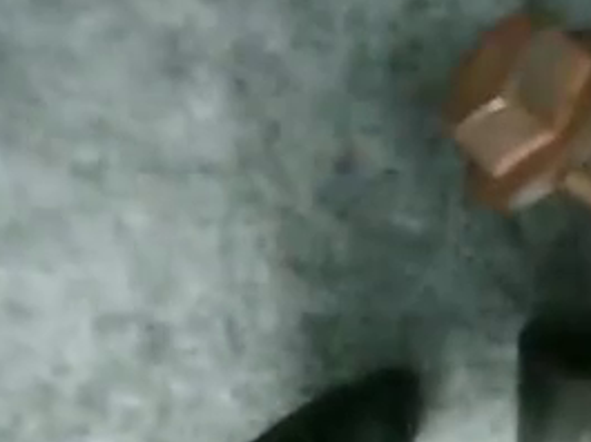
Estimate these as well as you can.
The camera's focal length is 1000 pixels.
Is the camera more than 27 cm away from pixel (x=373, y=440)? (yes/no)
No
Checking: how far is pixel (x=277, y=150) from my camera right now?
12.3 cm
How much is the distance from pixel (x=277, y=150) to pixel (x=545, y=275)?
3.9 cm
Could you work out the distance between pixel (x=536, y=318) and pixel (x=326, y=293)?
2.8 cm
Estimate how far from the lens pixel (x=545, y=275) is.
12.9 cm
